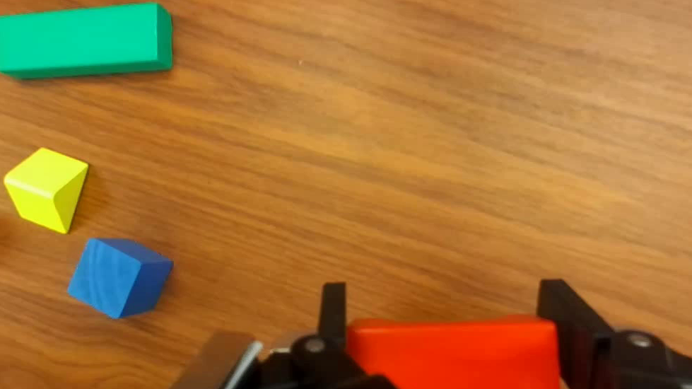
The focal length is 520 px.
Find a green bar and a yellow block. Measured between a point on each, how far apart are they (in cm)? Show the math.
Green bar: at (107, 39), depth ~ 25.8 cm
Yellow block: at (44, 182), depth ~ 26.1 cm
Offset in the image plane ~ 7.8 cm
Depth offset = 26.1 - 25.8 = 0.3 cm
Straight-line distance = sqrt(offset in the image plane**2 + depth offset**2) = sqrt(7.8**2 + 0.3**2) = 7.8 cm
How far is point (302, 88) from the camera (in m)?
0.26
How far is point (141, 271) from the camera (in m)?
0.24
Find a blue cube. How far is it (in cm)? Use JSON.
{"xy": [120, 276], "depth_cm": 24.1}
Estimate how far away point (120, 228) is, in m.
0.27
